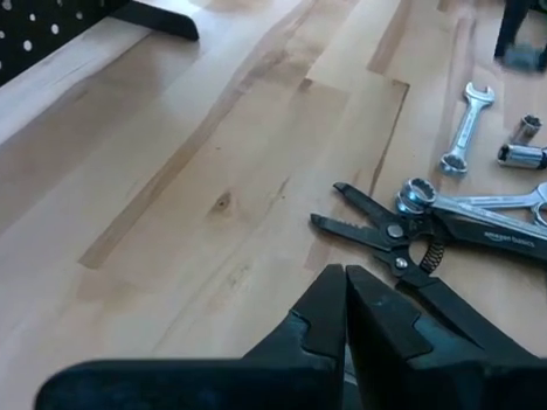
For the black pliers at 389,238 to be centred across the width of the image, it must move to the left.
Toward the black pliers at 389,238, the small silver wrench at 454,165 must move in the image in this vertical direction: down.
In the image, the sideways direction toward the small silver wrench at 454,165 for the gripper is right.
